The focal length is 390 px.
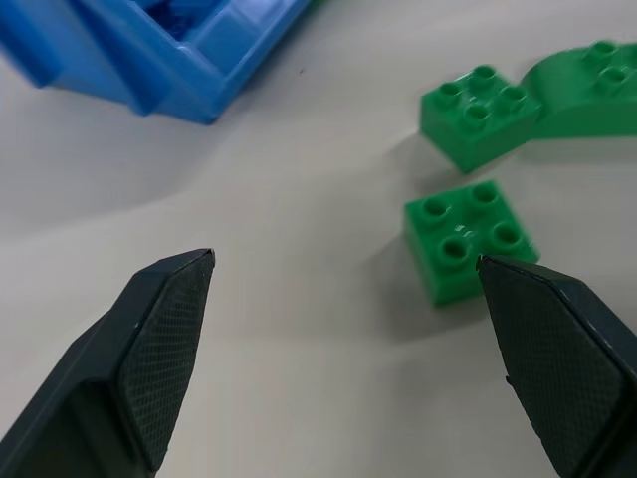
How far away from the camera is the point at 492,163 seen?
15.7cm

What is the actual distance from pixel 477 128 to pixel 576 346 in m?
0.101

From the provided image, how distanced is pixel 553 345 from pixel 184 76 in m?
0.169

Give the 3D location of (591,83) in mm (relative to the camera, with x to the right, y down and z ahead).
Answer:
(103, -60, 146)

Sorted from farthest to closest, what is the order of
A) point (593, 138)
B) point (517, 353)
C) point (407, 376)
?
point (593, 138)
point (407, 376)
point (517, 353)

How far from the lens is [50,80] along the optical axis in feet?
0.785

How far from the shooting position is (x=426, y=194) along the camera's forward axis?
0.507 feet

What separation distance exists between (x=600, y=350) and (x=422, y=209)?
0.240 feet

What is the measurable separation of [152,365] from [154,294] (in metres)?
0.012

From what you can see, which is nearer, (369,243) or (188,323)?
(188,323)

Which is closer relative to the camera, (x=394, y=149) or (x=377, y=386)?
(x=377, y=386)

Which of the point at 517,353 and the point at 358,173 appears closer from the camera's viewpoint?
the point at 517,353

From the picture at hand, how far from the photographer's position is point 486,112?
0.146 meters

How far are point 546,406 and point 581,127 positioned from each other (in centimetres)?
12.4

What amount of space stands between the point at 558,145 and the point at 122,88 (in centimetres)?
20.1

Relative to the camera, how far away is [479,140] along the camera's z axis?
145 mm

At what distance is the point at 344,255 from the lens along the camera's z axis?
0.143m

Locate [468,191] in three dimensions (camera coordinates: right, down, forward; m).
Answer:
(0.049, -0.016, 0.128)

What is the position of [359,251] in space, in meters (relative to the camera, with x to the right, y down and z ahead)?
(0.015, 0.004, 0.143)

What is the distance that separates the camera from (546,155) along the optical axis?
0.506 ft

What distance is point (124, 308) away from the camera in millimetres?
66

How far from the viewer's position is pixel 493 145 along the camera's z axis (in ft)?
0.493

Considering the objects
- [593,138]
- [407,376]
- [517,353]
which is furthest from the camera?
[593,138]
